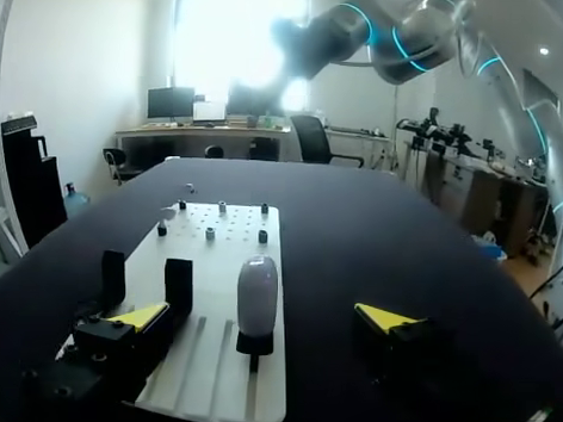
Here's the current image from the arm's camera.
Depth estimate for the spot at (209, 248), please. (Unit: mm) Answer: 257
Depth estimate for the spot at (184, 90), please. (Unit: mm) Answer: 2359
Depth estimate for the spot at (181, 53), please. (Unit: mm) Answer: 2501
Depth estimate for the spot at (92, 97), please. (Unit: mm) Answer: 1642
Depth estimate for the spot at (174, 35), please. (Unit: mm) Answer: 2374
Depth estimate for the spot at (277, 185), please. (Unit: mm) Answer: 503
